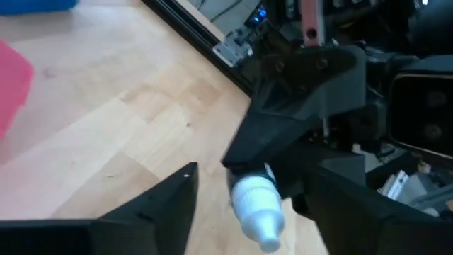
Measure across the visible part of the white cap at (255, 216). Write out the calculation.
Actual size ≈ 1.5 cm
Opposite edges: (240, 223), (280, 205)
Size in pixels = sqrt((280 - 240)^2 + (223 - 205)^2) = 44 px
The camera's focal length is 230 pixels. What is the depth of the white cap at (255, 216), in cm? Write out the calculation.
Distance from the camera = focal length * actual size / size in pixels = 230 * 1.5 / 44 = 7.8 cm
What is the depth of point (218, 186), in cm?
26.7
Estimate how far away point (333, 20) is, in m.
0.129
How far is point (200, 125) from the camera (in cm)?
31.3
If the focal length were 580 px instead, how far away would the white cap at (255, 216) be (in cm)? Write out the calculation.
Distance from the camera = focal length * actual size / size in pixels = 580 * 1.5 / 44 = 19.8 cm
